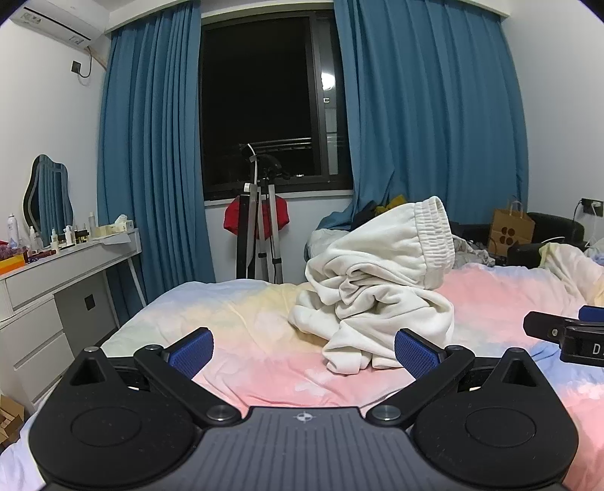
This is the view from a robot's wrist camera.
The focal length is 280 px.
How far away from the viewer does the spot at pixel (288, 60) sit (m)? Digits only. 1.72
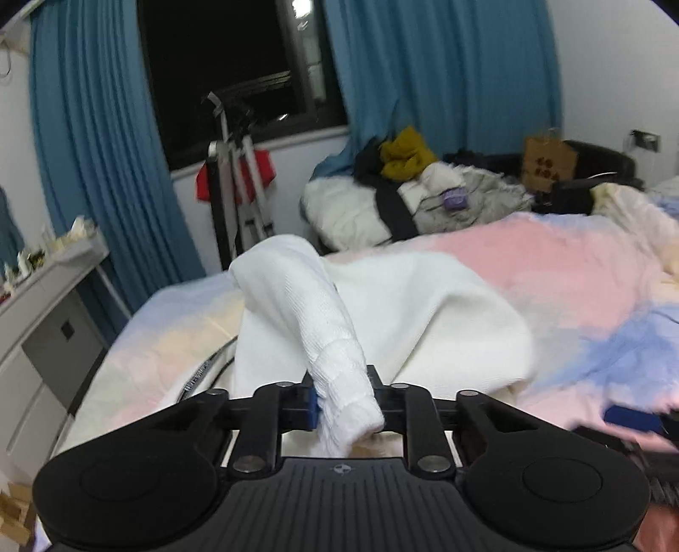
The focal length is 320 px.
How far away from the viewer does the spot at pixel (485, 117) sit (m)? Digits only. 1.49
